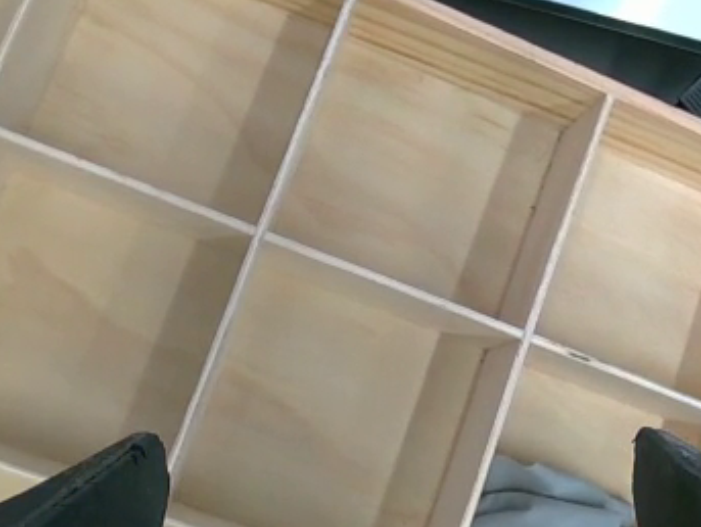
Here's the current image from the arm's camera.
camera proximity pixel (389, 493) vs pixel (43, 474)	pixel (43, 474)
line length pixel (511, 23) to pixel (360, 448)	8.0 inches
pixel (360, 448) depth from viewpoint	13.1 inches
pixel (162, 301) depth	13.3 inches
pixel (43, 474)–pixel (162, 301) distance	3.4 inches
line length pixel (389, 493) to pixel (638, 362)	5.1 inches
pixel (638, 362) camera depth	14.0 inches
